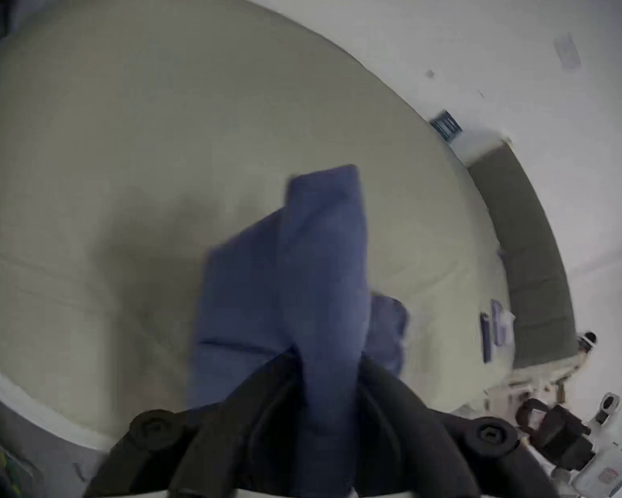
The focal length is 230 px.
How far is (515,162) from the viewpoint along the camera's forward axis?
2.603 feet

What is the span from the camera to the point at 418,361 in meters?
0.306

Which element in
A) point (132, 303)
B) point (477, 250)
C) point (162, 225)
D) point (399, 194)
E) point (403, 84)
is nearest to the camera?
point (132, 303)

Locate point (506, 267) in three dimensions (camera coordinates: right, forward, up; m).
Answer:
(0.823, 0.723, -0.082)

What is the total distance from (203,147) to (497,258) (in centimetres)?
103.9

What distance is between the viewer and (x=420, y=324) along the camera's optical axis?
0.335 metres

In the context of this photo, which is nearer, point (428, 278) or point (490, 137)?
point (428, 278)

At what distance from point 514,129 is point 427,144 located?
2.532 ft

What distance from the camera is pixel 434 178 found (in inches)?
23.80

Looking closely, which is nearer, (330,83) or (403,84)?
(330,83)

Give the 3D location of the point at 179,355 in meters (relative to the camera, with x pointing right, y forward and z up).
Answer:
(-0.105, 0.148, -0.083)

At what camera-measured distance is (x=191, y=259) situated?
0.181 metres

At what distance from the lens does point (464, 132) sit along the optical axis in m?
0.962

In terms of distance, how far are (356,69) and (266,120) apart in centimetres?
62.0

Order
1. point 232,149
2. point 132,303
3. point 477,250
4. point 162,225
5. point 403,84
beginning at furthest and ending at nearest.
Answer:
point 403,84, point 477,250, point 232,149, point 162,225, point 132,303

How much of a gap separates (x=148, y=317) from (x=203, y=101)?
0.260 m

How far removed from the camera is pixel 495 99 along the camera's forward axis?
72.8cm

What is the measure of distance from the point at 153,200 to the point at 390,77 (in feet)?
3.539

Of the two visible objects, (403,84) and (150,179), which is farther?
(403,84)

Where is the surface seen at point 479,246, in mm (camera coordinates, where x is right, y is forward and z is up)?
(594, 657, 7)

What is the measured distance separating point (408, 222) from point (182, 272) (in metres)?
0.382

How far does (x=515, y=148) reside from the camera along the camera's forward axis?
912mm

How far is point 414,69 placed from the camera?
0.740m
